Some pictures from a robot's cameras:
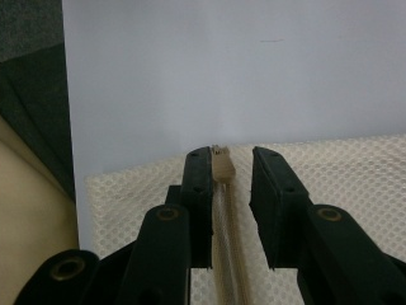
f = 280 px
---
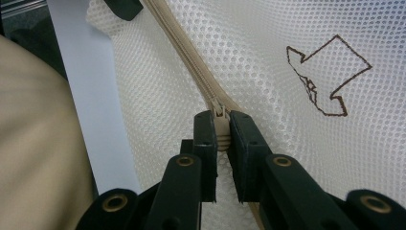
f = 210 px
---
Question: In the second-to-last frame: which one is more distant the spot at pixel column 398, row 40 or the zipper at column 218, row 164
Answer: The more distant is the spot at pixel column 398, row 40.

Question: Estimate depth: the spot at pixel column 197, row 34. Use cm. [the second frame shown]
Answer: Looks like 10.1cm.

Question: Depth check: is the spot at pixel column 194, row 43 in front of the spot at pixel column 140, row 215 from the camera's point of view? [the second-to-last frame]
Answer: No.

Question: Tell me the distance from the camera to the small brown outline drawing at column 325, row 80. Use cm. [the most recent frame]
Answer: 16.4cm or so.

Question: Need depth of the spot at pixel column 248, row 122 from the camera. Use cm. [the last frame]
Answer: About 8.4cm.

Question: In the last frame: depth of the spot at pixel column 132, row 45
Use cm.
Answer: The camera is 15.4cm from the spot at pixel column 132, row 45.

